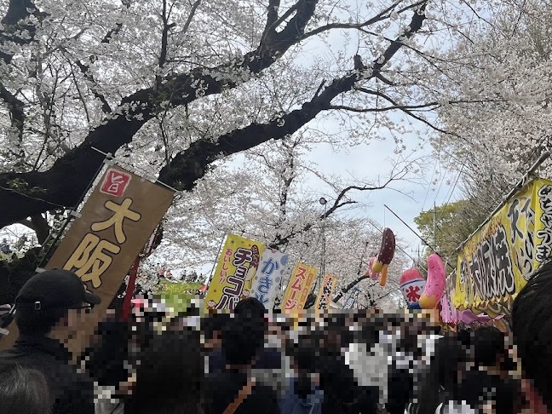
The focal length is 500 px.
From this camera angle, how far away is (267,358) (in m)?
4.14

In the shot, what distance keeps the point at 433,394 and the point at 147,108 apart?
5.74 meters

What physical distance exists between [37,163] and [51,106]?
953mm

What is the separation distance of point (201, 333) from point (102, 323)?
0.56m

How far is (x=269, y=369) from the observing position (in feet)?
13.2

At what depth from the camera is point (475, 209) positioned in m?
21.0

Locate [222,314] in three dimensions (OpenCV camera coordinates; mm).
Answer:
(-364, 770, 3785)

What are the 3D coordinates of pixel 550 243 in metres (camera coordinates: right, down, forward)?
(2.75, 0.37, 4.68)

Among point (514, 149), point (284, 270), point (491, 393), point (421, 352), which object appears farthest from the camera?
point (514, 149)

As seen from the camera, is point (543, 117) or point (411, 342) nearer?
point (411, 342)

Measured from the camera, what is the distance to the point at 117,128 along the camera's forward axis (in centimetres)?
756

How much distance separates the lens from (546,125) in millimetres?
12346

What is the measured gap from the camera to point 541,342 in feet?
3.22

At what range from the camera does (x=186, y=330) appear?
2.96 m

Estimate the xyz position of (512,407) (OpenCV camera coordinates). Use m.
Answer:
(0.97, 0.82, 2.00)

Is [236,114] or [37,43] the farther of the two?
[236,114]

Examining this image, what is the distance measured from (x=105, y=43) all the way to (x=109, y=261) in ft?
14.8

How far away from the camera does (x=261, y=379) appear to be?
3727 mm

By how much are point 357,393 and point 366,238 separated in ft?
84.0

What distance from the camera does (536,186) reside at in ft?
15.9

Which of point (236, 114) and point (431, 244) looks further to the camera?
point (431, 244)

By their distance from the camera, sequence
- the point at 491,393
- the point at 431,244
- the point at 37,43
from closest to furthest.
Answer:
the point at 491,393
the point at 37,43
the point at 431,244

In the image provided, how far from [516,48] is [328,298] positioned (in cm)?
1162
